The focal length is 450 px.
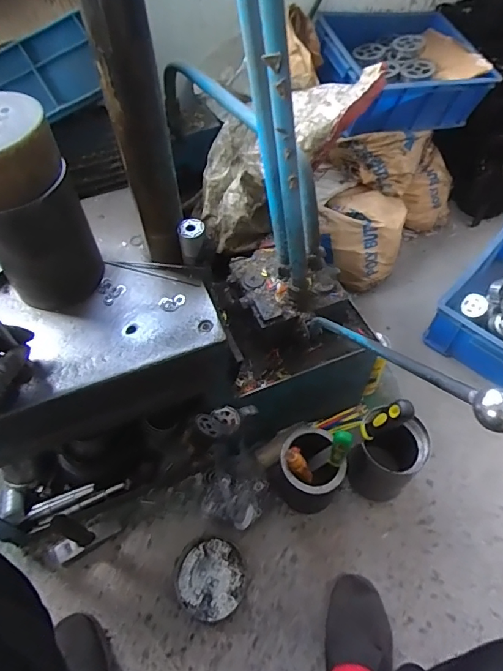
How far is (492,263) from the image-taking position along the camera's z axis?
3.918 feet

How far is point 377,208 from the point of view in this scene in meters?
1.083

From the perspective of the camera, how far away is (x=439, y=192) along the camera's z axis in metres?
1.254

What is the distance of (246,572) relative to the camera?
0.842 meters

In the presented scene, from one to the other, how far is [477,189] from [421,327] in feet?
1.575

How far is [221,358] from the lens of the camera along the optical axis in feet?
2.088

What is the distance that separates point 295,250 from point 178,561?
1.945 ft

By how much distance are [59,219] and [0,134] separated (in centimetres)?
12.1

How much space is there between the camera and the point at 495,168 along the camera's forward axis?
122.9 centimetres

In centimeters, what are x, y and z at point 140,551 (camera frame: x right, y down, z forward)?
(-20.8, 39.3, 87.0)

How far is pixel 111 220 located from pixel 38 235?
21.9cm

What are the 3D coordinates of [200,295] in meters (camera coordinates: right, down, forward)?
(-0.075, -0.061, 0.640)

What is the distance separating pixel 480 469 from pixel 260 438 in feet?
1.452

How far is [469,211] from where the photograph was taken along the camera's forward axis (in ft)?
4.279

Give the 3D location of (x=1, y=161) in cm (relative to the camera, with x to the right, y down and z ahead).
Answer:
(-26.3, -18.2, 43.9)

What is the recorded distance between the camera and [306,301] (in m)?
0.733

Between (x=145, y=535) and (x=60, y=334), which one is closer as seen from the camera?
(x=60, y=334)

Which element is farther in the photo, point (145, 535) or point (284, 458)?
point (145, 535)

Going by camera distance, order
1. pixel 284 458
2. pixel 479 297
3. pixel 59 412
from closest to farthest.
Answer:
pixel 59 412, pixel 284 458, pixel 479 297

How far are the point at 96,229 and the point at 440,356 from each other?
80.4 cm

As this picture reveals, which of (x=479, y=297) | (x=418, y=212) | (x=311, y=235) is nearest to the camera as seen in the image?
(x=311, y=235)

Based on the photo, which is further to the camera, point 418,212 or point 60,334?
point 418,212

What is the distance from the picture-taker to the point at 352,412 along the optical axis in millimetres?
972
